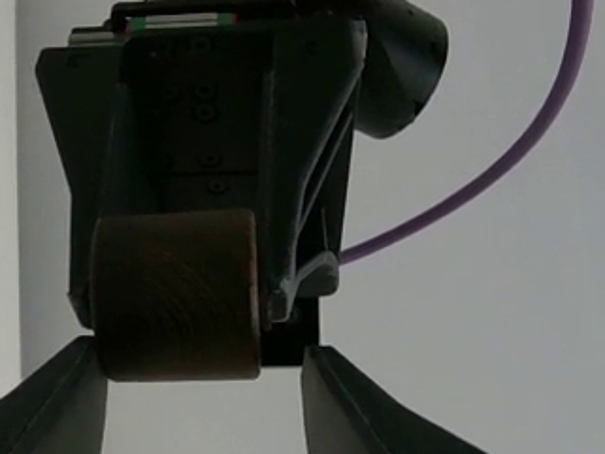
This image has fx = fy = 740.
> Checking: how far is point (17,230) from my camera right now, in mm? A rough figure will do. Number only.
780
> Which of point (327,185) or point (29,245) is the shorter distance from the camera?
point (327,185)
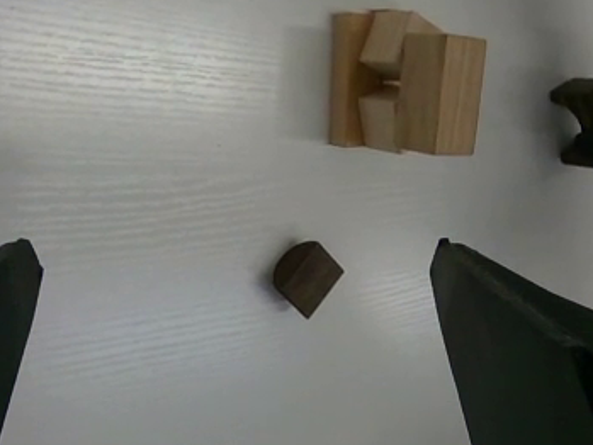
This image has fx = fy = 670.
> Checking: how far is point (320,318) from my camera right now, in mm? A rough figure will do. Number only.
407
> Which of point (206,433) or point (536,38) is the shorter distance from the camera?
point (206,433)
